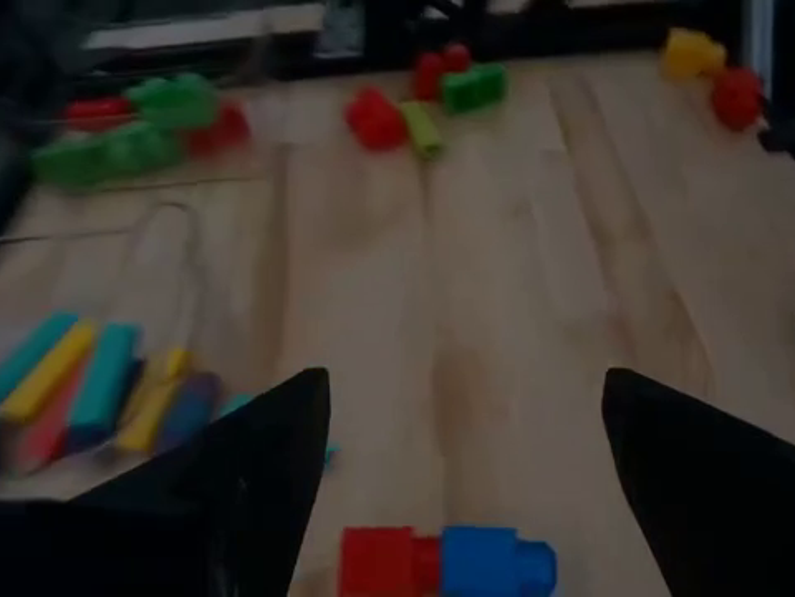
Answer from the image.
Operator: Which side of the frame should the arm head for if it wants to avoid the blue block near (4, 378): right or left?
Robot: Right.
Operator: For the blue block near (4, 378) to come late in a sideways sweep across the picture, which side should the sweep start on, left or right?
Robot: Right.
Operator: Which way, right or left, is the wrong direction to pan the camera to centre the yellow block near (22, 405)?
Robot: Right.
Operator: For a grab at the centre of this view, which way would the grab be too far relative to the yellow block near (22, 405), left or right?
Robot: Right.
